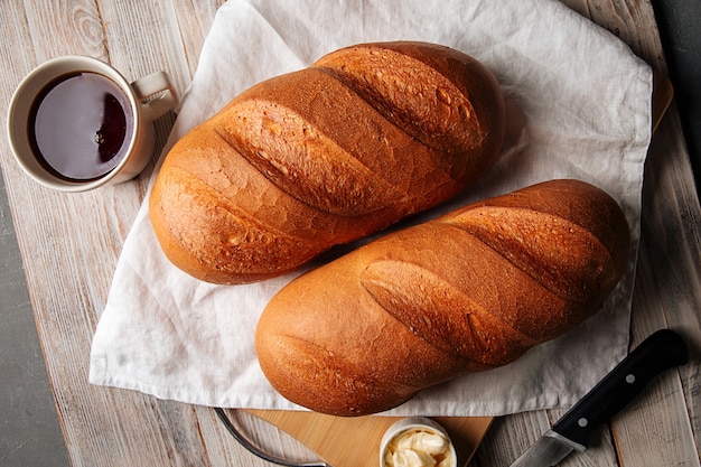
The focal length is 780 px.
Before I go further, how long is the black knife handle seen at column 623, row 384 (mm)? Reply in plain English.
Somewhere around 105 mm.

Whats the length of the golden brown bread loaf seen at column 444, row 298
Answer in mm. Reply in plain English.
That's around 243 mm.

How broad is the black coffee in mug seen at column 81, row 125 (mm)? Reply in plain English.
It measures about 71 mm.

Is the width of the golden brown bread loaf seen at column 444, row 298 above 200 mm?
nope

